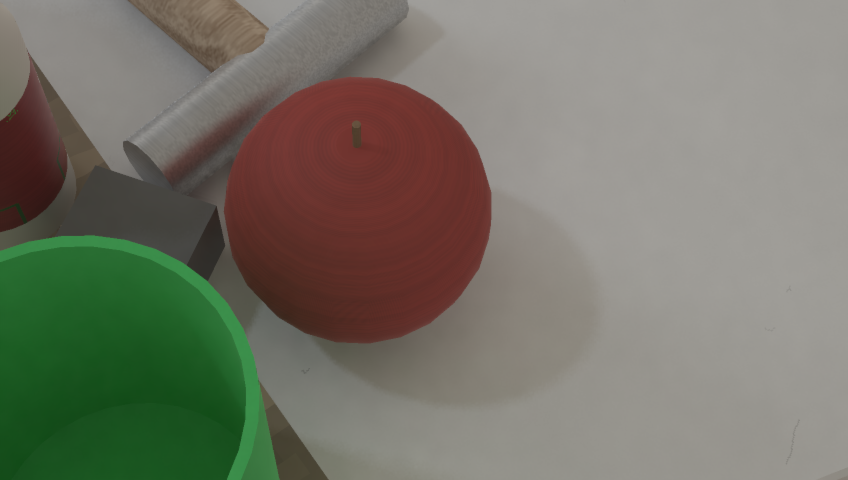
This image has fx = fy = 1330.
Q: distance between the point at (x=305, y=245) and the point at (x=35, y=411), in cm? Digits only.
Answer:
9.5
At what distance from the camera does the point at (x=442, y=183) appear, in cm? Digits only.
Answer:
38.0
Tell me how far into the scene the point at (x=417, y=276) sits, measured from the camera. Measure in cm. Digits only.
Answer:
38.0
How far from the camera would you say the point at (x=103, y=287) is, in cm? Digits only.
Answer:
34.3
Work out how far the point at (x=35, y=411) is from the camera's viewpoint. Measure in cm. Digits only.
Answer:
38.9
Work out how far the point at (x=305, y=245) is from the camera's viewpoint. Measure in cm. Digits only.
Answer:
37.4
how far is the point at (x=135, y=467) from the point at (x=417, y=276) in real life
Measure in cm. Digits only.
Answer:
10.6
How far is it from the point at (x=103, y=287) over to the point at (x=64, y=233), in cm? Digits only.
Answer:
8.0
